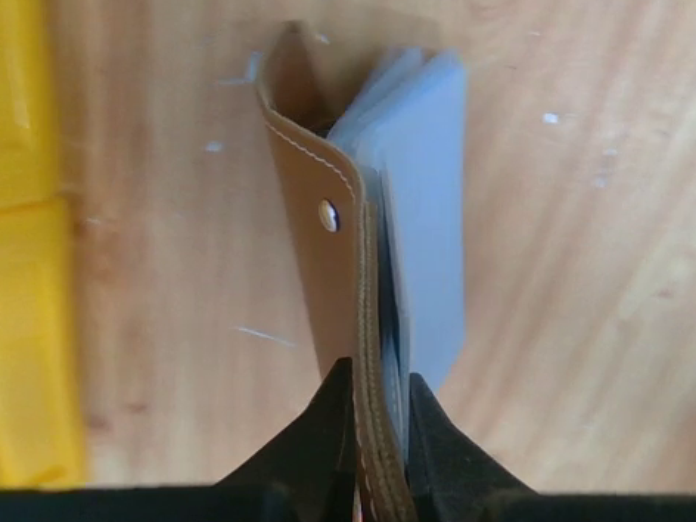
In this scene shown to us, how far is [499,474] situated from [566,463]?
0.186 m

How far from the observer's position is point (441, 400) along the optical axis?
0.786ft

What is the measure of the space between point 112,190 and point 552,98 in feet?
0.461

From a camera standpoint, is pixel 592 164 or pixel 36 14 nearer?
pixel 36 14

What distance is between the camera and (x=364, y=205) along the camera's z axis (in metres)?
0.123

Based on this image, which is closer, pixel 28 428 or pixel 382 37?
pixel 382 37

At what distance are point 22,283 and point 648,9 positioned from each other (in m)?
0.191

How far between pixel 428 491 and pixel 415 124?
0.107 meters

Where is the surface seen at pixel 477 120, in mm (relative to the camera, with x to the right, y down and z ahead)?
(38, -42, 189)

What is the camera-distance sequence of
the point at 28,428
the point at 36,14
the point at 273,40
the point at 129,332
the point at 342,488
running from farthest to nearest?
the point at 129,332 → the point at 28,428 → the point at 273,40 → the point at 36,14 → the point at 342,488

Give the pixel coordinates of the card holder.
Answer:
[323,190]

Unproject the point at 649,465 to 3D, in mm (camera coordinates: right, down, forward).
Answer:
(122, 83, 245)

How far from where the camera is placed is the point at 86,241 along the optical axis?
0.223 m

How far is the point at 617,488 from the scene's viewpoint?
252 mm

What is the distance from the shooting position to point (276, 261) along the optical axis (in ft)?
0.719

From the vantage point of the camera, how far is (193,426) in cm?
25.9

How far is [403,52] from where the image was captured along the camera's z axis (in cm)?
18.3

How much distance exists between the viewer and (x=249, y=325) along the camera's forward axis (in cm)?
23.2
